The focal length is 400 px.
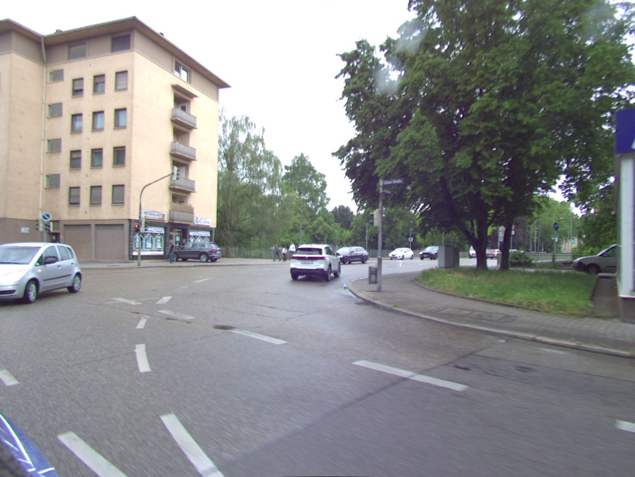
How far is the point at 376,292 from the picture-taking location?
45.9 ft

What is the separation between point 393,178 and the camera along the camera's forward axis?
16.0 meters

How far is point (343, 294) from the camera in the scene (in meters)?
14.0

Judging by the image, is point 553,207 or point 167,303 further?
point 553,207

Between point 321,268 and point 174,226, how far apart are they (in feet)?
71.6

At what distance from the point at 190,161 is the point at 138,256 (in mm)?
11726

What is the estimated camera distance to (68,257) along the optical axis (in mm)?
12504

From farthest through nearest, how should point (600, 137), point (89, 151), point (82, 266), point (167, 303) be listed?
1. point (89, 151)
2. point (600, 137)
3. point (82, 266)
4. point (167, 303)

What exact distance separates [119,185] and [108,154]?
263cm

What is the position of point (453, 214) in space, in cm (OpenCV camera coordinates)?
(701, -120, 2020)

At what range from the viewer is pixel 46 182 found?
3332 cm

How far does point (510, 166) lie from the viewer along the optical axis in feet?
57.2

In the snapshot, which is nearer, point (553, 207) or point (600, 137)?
point (600, 137)

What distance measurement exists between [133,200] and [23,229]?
9.78 metres

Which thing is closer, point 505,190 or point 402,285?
point 505,190

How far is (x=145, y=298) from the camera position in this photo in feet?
39.3

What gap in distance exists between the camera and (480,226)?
20128 mm

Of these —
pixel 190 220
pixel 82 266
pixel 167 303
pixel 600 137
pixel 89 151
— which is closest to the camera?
pixel 167 303

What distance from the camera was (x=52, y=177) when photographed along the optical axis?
3304 cm

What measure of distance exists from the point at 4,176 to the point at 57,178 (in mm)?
3365

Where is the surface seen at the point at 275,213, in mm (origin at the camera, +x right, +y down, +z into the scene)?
(-6041, -3520, 57753)

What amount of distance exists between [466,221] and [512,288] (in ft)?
23.7

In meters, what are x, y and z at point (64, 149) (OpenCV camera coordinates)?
(-20.49, -7.03, 32.68)
